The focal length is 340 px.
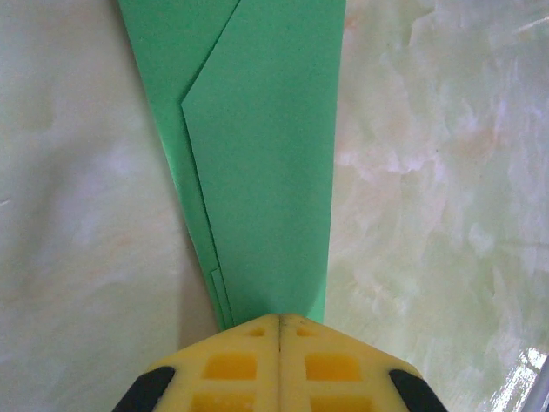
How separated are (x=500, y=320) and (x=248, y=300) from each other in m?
0.16

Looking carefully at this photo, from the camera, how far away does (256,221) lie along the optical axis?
0.09 metres

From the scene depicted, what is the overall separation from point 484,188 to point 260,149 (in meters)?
0.13

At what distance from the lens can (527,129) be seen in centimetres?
19.5

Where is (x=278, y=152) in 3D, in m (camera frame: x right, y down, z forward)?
(0.001, -0.014, 0.092)

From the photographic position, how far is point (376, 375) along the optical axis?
0.06 m

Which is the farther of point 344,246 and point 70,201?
point 344,246

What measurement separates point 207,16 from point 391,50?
74 mm

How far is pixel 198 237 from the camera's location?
83 millimetres

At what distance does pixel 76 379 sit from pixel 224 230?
43 mm

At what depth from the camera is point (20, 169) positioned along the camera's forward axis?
2.50 inches

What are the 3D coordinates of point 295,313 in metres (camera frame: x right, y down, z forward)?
(0.006, 0.031, 0.099)

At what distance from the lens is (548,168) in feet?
0.70

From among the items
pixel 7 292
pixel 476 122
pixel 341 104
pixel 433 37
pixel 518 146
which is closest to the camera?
pixel 7 292

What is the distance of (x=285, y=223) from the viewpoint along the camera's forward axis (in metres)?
0.09

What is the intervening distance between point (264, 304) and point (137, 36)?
0.233 ft

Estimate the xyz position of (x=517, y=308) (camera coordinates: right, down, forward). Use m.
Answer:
(0.136, 0.058, 0.190)

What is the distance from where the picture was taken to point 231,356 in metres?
0.07

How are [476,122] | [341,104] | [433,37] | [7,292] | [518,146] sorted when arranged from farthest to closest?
1. [518,146]
2. [476,122]
3. [433,37]
4. [341,104]
5. [7,292]

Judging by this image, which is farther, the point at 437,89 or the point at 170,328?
the point at 437,89

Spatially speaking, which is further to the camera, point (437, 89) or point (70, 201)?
point (437, 89)

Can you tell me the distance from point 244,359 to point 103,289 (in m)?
0.03

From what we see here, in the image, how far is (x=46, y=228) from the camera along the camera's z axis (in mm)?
66
